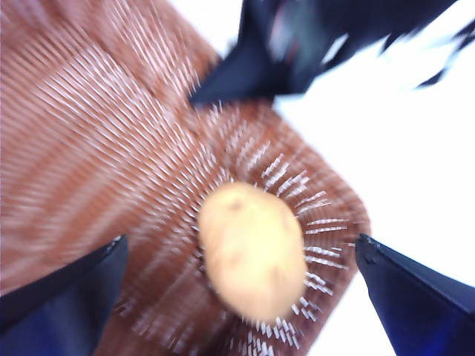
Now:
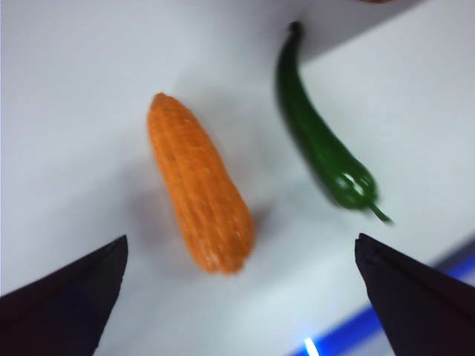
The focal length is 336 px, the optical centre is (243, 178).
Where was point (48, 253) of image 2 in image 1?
out of view
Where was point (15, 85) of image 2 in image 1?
out of view
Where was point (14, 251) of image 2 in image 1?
out of view
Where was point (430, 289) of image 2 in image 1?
on the gripper
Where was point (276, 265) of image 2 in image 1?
out of view
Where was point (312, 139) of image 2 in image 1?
out of view
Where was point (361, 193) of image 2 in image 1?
out of view
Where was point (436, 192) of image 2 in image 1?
out of view
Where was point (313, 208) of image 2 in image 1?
out of view
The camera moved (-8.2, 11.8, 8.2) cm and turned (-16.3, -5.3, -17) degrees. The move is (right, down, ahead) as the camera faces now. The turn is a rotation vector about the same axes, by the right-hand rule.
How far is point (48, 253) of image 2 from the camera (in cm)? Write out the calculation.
Same point in image 1: out of view, so can't triangulate
Estimated depth ≈ 25.6 cm
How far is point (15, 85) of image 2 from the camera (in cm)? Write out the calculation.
Same point in image 1: out of view, so can't triangulate
Estimated depth ≈ 28.4 cm
